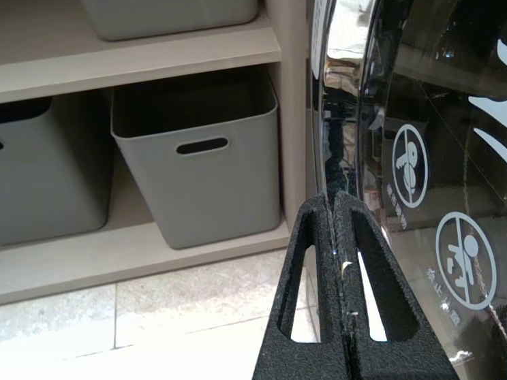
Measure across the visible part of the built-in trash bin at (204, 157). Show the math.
Actual span ≈ 23.6 cm
Edge pixels: (131, 170), (277, 146)
Span in pixels = √((277 − 131)² + (170 − 146)²) = 148 px
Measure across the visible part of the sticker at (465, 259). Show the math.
Actual span ≈ 5.2 cm
Edge pixels: (456, 212), (475, 309)
Span in pixels = √((475 − 456)² + (309 − 212)²) = 99 px
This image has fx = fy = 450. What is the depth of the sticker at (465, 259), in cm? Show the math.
Depth = focal length × actual span / span in pixels = 450 × 5.2 / 99 = 23.6 cm
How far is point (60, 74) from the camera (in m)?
0.575
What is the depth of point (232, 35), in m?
0.622
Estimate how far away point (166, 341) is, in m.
0.803
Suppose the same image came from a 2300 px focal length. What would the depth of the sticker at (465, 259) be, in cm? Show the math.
Depth = focal length × actual span / span in pixels = 2300 × 5.2 / 99 = 120.8 cm
